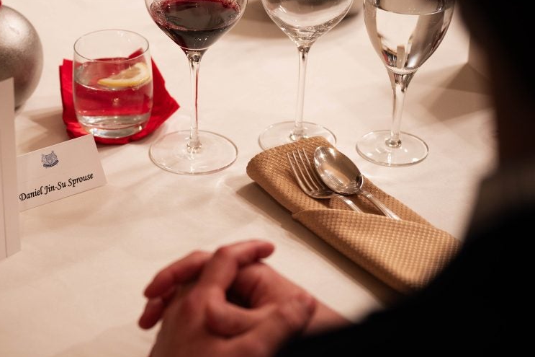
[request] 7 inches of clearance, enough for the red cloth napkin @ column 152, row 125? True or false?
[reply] true
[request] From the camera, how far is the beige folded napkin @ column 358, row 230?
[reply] The beige folded napkin @ column 358, row 230 sits 38.9 inches from the camera.
